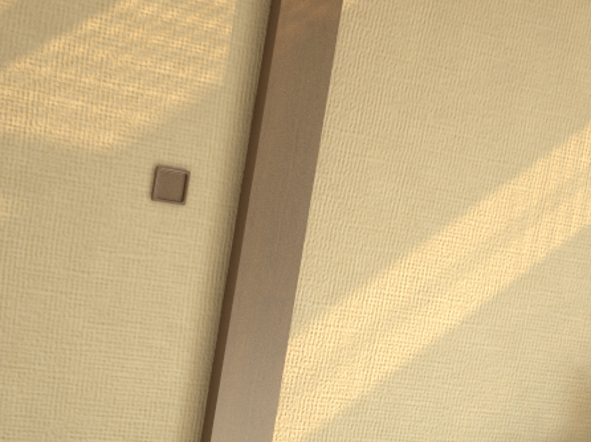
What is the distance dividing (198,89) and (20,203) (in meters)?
0.59

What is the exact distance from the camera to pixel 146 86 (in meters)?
3.29

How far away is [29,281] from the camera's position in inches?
126

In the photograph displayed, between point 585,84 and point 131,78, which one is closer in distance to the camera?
point 131,78

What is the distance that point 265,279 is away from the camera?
3374 mm

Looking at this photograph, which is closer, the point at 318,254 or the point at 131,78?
the point at 131,78

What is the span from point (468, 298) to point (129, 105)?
125cm

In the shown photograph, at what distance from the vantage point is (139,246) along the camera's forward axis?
331 cm

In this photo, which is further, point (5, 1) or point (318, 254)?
point (318, 254)

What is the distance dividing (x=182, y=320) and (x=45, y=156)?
60 centimetres

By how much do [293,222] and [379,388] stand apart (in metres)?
0.62

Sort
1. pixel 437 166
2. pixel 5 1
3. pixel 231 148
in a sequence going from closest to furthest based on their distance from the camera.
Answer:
pixel 5 1 → pixel 231 148 → pixel 437 166

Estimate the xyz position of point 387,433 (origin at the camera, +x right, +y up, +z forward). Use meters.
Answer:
(0.29, -0.66, 3.64)

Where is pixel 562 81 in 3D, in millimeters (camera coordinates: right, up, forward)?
(871, 456, 3816)

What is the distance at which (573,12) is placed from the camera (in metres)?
3.82

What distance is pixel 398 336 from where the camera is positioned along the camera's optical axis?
3636 mm

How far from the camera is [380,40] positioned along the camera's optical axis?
11.7ft

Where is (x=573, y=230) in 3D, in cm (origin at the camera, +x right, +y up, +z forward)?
(92, -3, 387)

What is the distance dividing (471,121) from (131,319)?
1.23 metres

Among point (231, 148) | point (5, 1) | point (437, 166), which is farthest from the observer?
point (437, 166)

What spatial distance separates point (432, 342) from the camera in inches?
145

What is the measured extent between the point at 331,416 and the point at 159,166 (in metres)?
0.93

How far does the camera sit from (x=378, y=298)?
3.60 m
